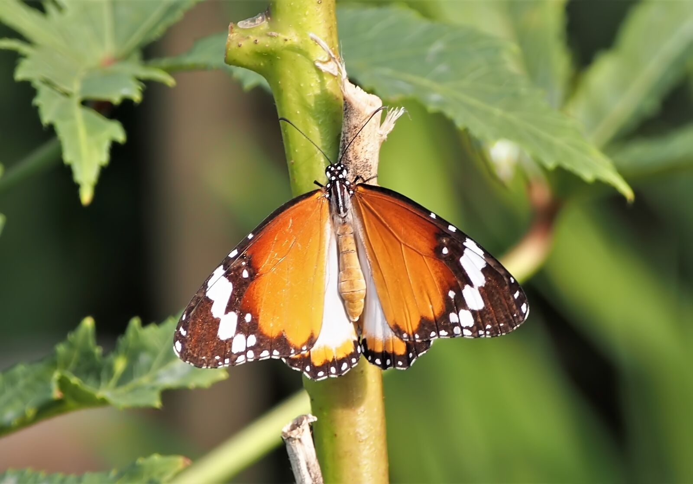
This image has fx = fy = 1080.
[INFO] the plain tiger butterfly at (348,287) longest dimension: 6.9 centimeters.
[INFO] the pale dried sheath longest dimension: 2.7 centimeters.
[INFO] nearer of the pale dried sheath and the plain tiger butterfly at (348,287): The pale dried sheath.
